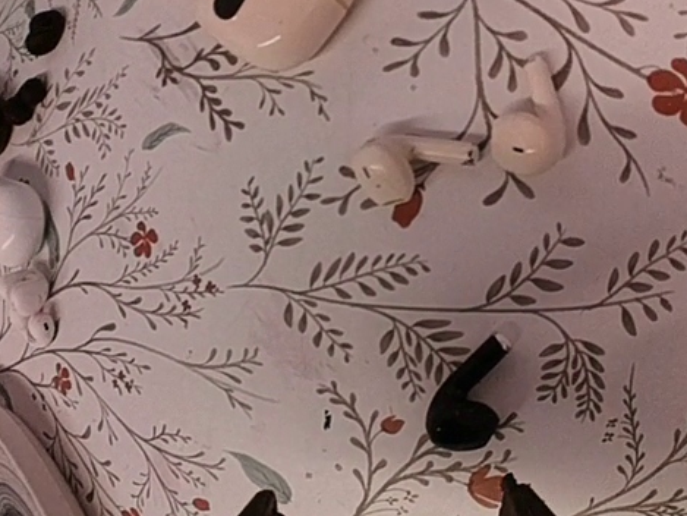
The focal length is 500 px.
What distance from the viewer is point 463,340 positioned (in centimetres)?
12.5

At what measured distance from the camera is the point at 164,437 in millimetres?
173

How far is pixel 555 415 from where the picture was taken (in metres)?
0.11

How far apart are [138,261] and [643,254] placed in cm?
16.6

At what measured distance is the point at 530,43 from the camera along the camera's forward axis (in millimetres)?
117

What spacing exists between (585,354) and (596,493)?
1.52 inches

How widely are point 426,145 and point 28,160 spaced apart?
0.677ft

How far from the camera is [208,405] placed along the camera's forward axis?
162mm

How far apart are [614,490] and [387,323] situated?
0.08 metres

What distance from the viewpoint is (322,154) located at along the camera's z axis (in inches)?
5.65

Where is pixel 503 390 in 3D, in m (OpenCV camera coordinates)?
(0.041, 0.034, 0.121)

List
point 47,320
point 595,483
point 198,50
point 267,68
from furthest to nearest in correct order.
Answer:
point 47,320 → point 198,50 → point 267,68 → point 595,483

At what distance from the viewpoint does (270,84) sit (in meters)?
0.15

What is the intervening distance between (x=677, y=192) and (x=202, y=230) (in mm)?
142

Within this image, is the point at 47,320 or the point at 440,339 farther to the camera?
the point at 47,320

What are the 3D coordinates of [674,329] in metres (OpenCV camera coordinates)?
(0.080, 0.018, 0.102)

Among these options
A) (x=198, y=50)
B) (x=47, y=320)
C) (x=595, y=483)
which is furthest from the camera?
(x=47, y=320)

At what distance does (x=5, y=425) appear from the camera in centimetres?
19.9

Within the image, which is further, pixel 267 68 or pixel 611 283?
pixel 267 68

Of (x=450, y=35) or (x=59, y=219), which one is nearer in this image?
(x=450, y=35)

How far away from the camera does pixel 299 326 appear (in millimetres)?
146

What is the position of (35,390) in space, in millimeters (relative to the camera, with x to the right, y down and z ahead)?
(-156, 66, 215)

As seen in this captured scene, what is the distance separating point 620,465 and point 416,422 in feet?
0.18
